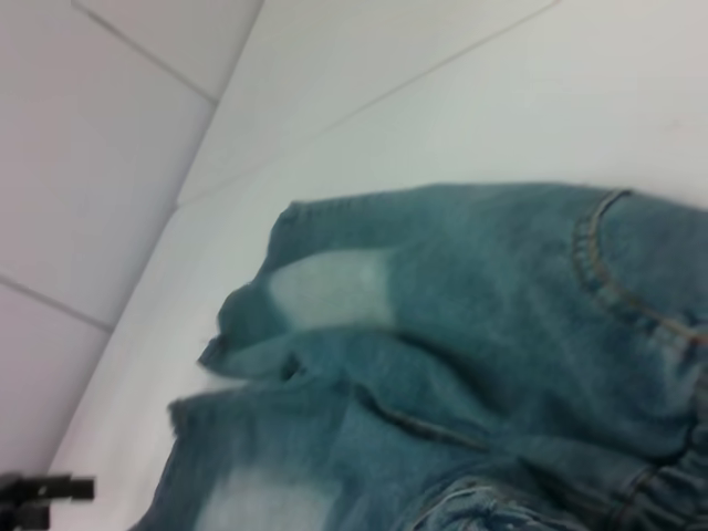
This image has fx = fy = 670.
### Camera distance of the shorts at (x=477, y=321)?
Approx. 34.1 centimeters

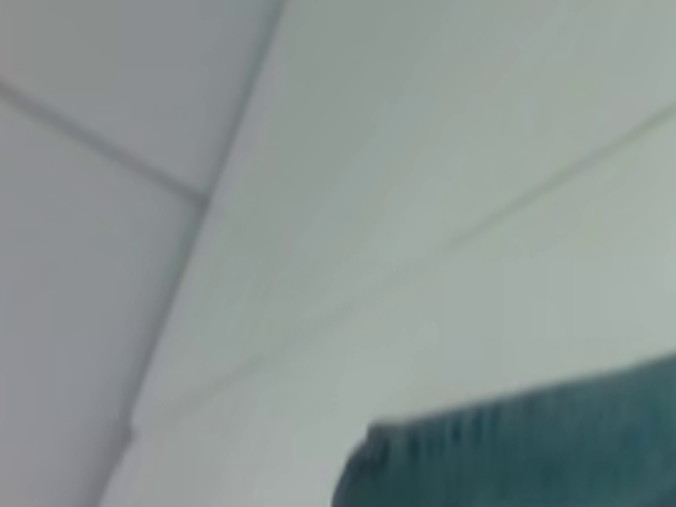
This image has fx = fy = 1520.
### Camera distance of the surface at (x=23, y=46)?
Approx. 106.6 centimeters

